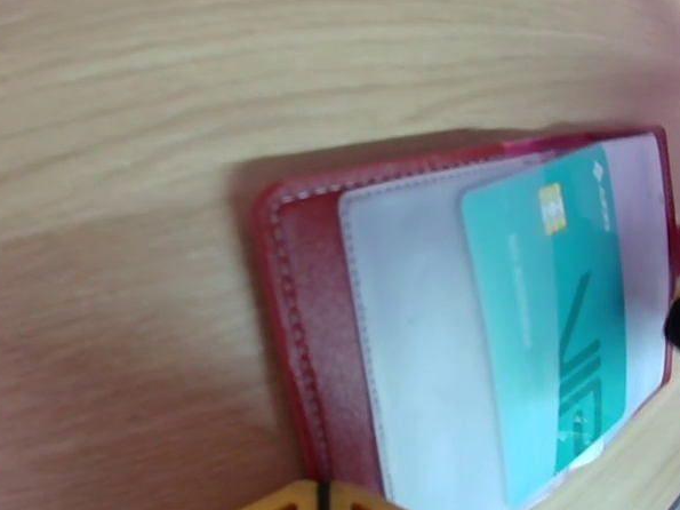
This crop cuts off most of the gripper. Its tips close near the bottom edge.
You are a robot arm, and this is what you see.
gripper advance to level with the teal credit card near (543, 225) (centimeters):
4.0
fingertips to the card holder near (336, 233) along approach axis (centimeters):
2.0
fingertip-to-red cover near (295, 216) distance (centimeters):
5.7
